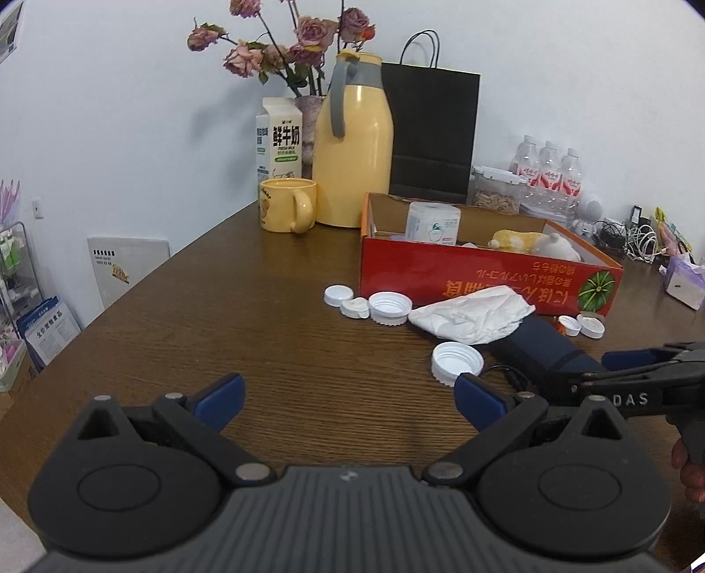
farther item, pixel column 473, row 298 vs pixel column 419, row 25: pixel column 419, row 25
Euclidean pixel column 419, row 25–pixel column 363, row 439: 82.5 centimetres
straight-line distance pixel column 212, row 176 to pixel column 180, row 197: 12.8 centimetres
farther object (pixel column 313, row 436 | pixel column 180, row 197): pixel column 180, row 197
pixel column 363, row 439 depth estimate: 19.5 centimetres
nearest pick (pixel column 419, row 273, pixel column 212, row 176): pixel column 419, row 273
